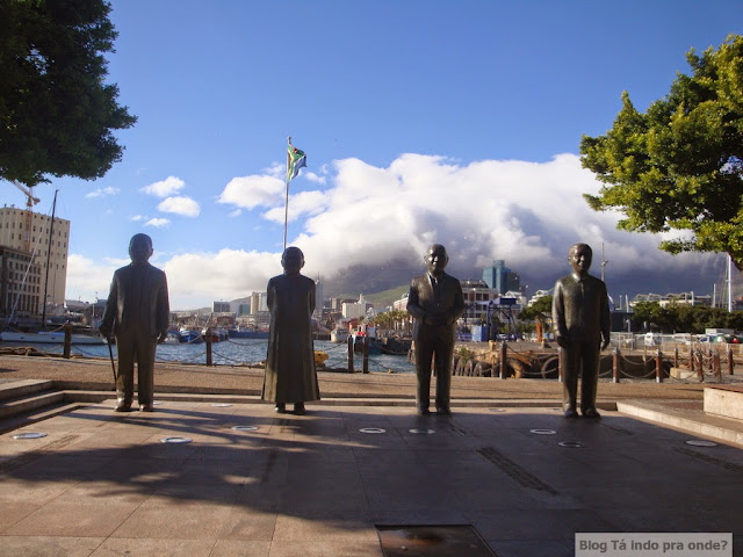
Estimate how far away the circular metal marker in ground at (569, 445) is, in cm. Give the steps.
Edges: (557, 444), (583, 445)
Physical size ≈ 27.3 cm
Apparent size = √((583 − 557)² + (445 − 444)²) = 26 px
Focal length ≈ 570 px
Distance = focal length × physical size ÷ apparent size = 570 × 27.3 ÷ 26 = 598.5 cm
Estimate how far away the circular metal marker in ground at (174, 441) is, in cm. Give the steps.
Edges: (160, 440), (191, 440)
Physical size ≈ 31.9 cm
Apparent size = 191 − 160 = 31 px
Distance = focal length × physical size ÷ apparent size = 570 × 31.9 ÷ 31 = 586.5 cm
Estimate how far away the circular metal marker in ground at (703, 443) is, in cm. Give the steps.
Edges: (685, 442), (717, 445)
Physical size ≈ 36.2 cm
Apparent size = √((717 − 685)² + (445 − 442)²) = 32 px
Distance = focal length × physical size ÷ apparent size = 570 × 36.2 ÷ 32 = 644.8 cm
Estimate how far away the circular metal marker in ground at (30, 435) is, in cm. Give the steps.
Edges: (12, 436), (46, 435)
Physical size ≈ 34.5 cm
Apparent size = √((46 − 12)² + (436 − 435)²) = 34 px
Distance = focal length × physical size ÷ apparent size = 570 × 34.5 ÷ 34 = 578.4 cm
